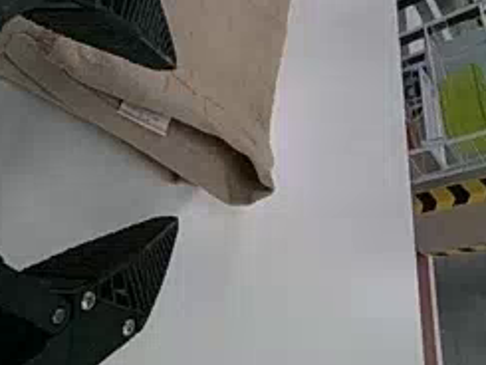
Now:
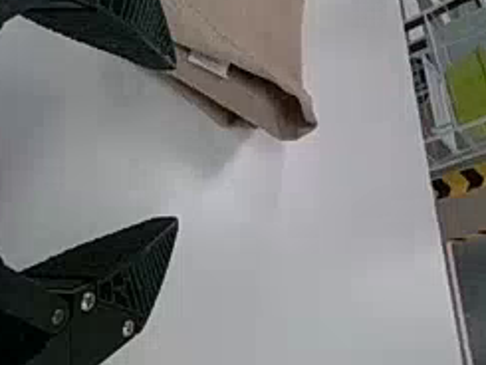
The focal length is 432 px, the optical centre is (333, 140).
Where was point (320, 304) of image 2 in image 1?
[281, 274]
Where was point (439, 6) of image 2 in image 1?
[440, 21]
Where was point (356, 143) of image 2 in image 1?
[335, 131]
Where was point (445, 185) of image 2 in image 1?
[431, 199]
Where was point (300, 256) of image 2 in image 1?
[265, 226]
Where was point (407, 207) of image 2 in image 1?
[382, 200]
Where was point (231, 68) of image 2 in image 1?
moved
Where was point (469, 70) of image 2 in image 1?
[463, 85]
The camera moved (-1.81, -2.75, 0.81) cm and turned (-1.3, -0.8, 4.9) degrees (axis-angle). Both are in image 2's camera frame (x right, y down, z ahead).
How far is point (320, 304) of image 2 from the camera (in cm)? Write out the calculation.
Same point in image 1: (281, 274)
Lens distortion: small
Corrected for the turn = (281, 274) rotated by (1.3, 0.8, -4.9) degrees = (299, 267)
Parallax in y = 267 − 304 = -37 px
Pixels from centre = 267 − 140 = 127 px
Depth = (focal length × move down − pixels from centre × move ahead) ÷ parallax = (432 × (-2.75) − 127 × 0.81) ÷ (-37) = (-1188 − 102.87) ÷ (-37) = -1290.87 ÷ (-37) = 34.9 cm
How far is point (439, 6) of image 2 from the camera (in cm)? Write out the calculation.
Same point in image 1: (440, 21)
Lens distortion: small
Corrected for the turn = (440, 21) rotated by (1.3, 0.8, -4.9) degrees = (436, 1)
Parallax in y = 1 − 6 = -5 px, too small to triangulate
Depth by eye ≈ 215.7 cm
